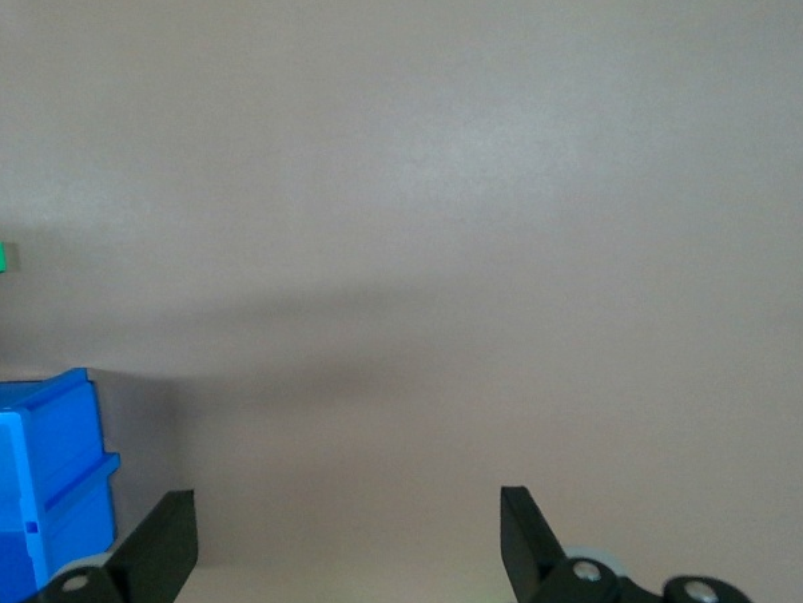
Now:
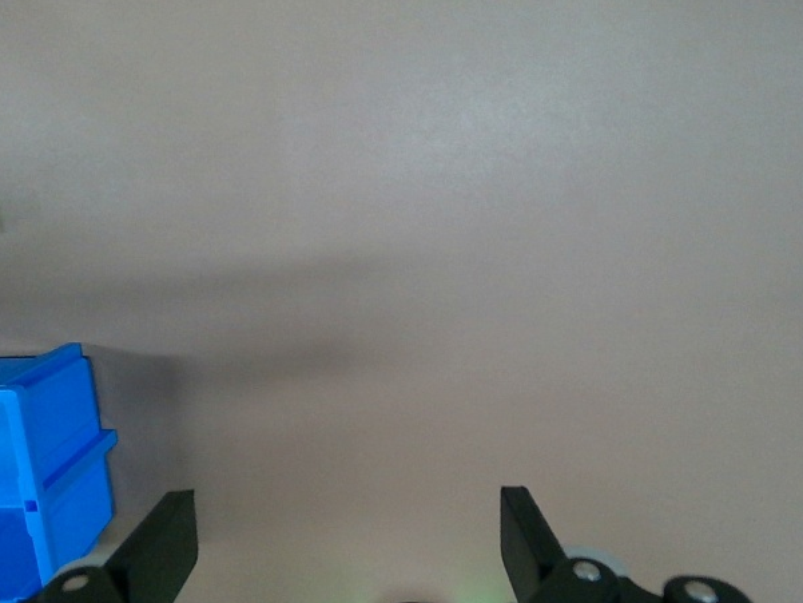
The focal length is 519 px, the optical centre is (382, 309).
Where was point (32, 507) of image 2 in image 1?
[33, 528]
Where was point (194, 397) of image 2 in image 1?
[195, 421]
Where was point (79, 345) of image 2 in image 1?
[85, 370]
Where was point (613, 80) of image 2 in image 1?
[598, 109]
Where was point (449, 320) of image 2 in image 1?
[444, 343]
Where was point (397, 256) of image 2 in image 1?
[392, 280]
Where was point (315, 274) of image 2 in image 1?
[313, 299]
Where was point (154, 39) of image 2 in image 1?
[160, 79]
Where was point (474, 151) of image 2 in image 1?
[465, 179]
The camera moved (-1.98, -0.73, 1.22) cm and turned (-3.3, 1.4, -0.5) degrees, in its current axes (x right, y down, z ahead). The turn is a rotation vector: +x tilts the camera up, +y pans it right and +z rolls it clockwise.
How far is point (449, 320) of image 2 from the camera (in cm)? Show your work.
In image 1: (444, 343)
Lens distortion: small
With the camera's turn undone = (444, 343) rotated by (3.3, -1.4, 0.5) degrees = (431, 313)
Shift in x = 431 - 449 = -18 px
Pixels from centre = 431 - 382 = 49 px
Depth = (focal length · move right - pixels from centre · move ahead) / shift = (519 · (-1.98) - 49 · 1.22) / (-18) = (-1027.62 - 59.78) / (-18) = -1087.4 / (-18) = 60.4 cm
